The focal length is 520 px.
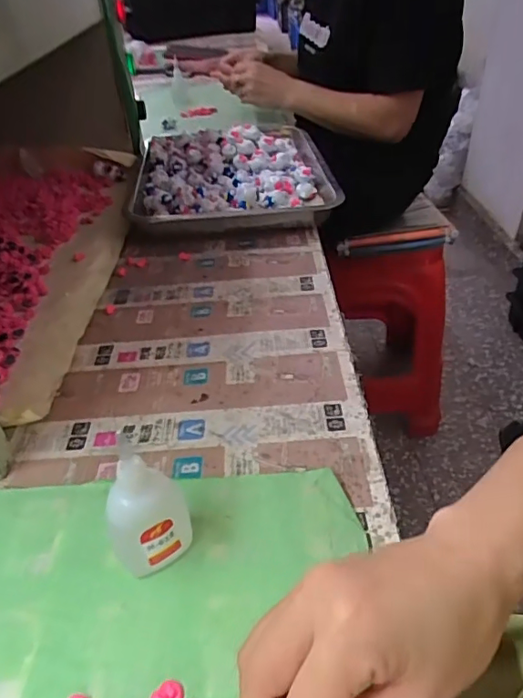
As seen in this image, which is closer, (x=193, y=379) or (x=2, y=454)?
(x=2, y=454)

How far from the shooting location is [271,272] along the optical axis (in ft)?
1.874

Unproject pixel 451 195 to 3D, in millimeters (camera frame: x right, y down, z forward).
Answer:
(926, -749, 2548)

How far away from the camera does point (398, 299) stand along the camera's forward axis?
1.176 m

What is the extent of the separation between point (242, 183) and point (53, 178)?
317 mm

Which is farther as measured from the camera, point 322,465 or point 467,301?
point 467,301

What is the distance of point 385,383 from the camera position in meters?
1.281

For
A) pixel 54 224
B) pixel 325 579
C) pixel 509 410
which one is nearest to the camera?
pixel 325 579

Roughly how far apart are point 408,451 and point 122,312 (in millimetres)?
1019

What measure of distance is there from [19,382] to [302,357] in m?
0.232

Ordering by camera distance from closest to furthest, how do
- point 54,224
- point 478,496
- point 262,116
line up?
1. point 478,496
2. point 54,224
3. point 262,116

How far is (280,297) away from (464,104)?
2.140 metres

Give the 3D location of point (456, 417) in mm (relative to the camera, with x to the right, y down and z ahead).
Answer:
(531, 188, 1427)

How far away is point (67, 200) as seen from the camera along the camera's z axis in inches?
28.55

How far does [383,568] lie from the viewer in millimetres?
200

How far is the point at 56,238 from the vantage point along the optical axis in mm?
634

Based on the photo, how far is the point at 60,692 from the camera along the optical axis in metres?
0.252

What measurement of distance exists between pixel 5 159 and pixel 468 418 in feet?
4.066

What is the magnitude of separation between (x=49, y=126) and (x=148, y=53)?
3.184ft

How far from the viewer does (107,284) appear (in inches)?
22.30

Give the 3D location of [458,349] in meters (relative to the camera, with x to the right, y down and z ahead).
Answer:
(0.637, 0.001, 1.686)

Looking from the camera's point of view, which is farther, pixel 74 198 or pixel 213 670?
pixel 74 198

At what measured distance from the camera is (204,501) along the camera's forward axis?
332mm
